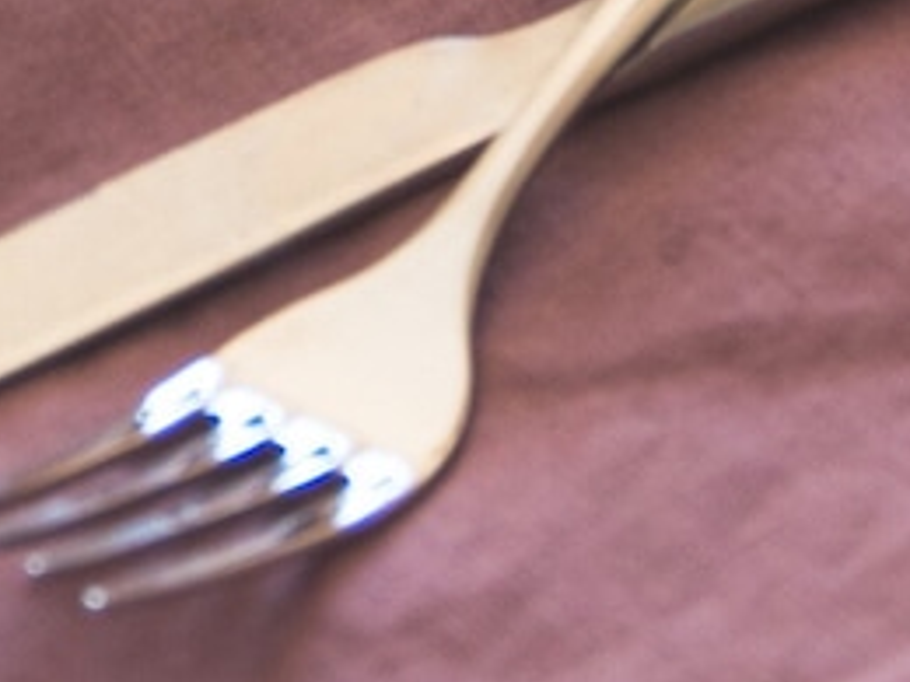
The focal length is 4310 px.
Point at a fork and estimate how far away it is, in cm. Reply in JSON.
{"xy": [407, 313], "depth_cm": 46.1}
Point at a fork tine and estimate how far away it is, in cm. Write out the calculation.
Position in the image: (264, 536)
Edge pixels: (82, 606), (411, 477)
Apparent span = √((411 − 82)² + (606 − 477)²) = 353 px
Real span ≈ 3.6 cm
Depth = focal length × real span / apparent span = 4310 × 3.6 / 353 = 44.0 cm
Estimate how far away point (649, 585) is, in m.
0.441
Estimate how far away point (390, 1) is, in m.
0.497
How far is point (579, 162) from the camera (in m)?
0.482
